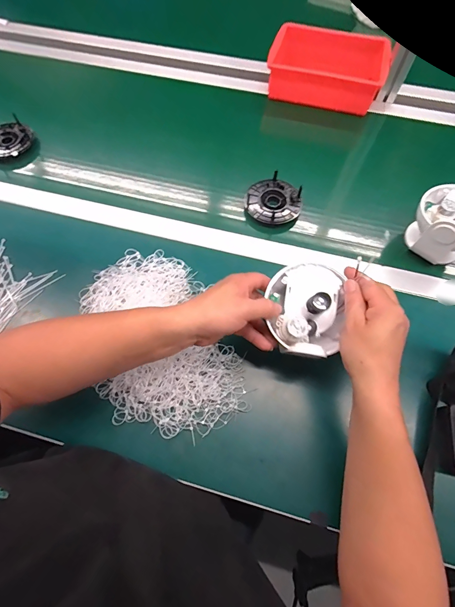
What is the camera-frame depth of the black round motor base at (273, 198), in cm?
56.6
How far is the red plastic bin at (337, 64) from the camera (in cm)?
68.6
